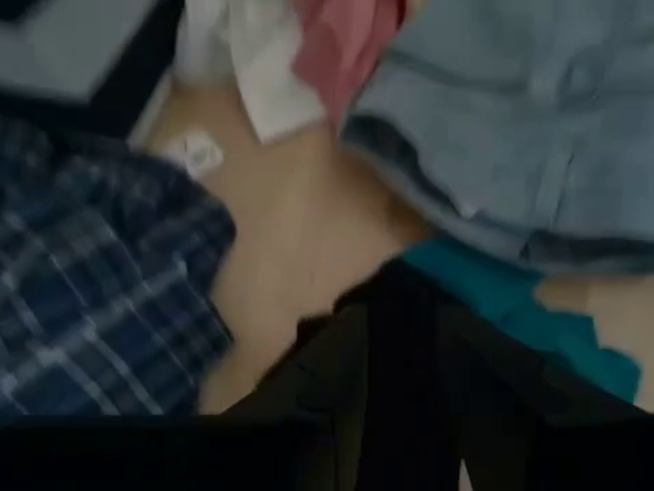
- I'd like to know which is nearer the camera: the black garment at (388, 382) or the point at (631, 139).
- Of the black garment at (388, 382) and the point at (631, 139), the lower depth value goes to the point at (631, 139).
- What's the depth of the point at (237, 78) in this frame in inches?
- The distance from the camera to the point at (237, 78) is 14.4 in.
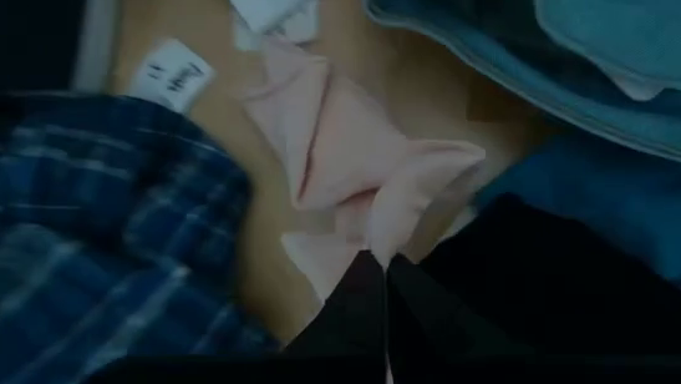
- I'd like to know which is nearer the camera: the point at (197, 74) or the point at (24, 337).
- Of the point at (197, 74) and the point at (24, 337), the lower depth value goes to the point at (24, 337).
- What's the depth of the point at (260, 294) in this frame in inches?
- The distance from the camera to the point at (260, 294) is 8.6 in.
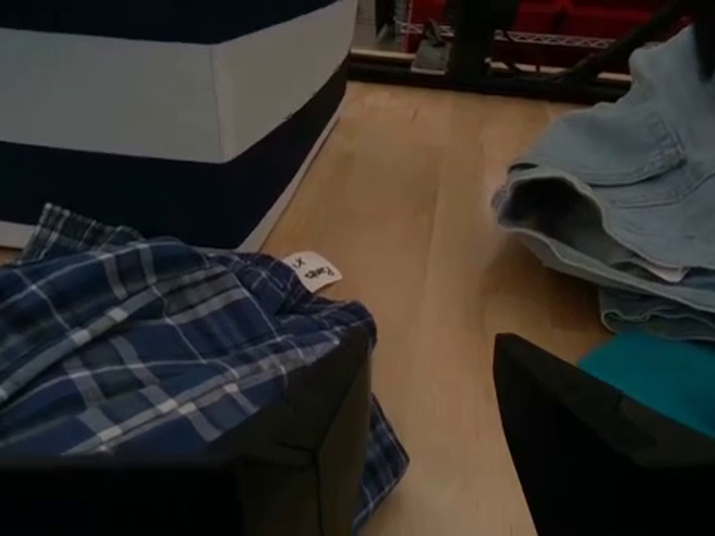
- I'd like to know which is nearer the camera: the small white size tag at (315, 268) or the plaid shirt at (106, 343).
- Of the small white size tag at (315, 268) and the plaid shirt at (106, 343), the lower depth value goes to the plaid shirt.
- What's the depth of the point at (411, 109) in this frame in inches?
- The distance from the camera to the point at (411, 109) is 24.0 in.
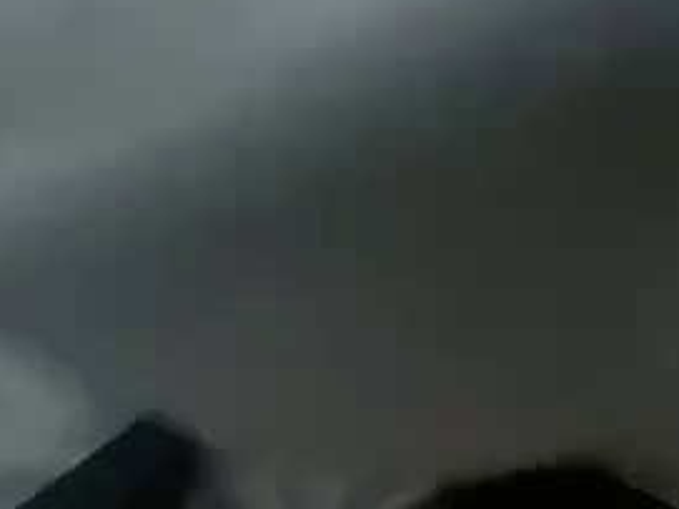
- I'd like to know which is nearer the camera: the point at (93, 462) or the point at (98, 1).
- Of the point at (93, 462) and the point at (98, 1), the lower depth value goes to the point at (93, 462).
- What's the depth of the point at (166, 457) in this frame in inches?
- The distance from the camera to the point at (166, 457) is 3.4 in.
